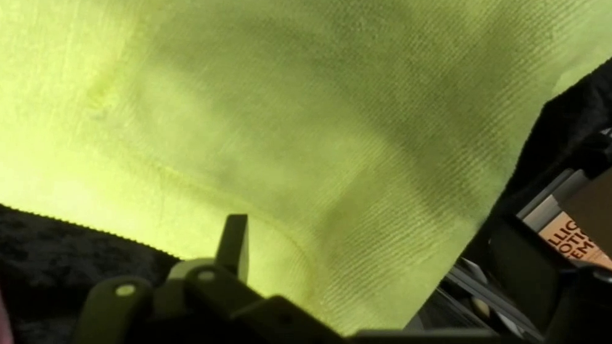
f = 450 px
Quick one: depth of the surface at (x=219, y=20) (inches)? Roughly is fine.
6 inches

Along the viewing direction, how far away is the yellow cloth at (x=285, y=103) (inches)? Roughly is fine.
7 inches

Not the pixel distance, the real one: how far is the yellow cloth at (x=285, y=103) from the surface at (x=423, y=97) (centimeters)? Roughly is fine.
5 centimeters

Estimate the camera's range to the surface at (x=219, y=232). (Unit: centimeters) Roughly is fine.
19 centimeters

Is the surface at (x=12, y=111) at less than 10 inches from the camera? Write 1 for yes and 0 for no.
1

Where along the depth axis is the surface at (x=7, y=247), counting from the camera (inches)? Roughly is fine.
8 inches

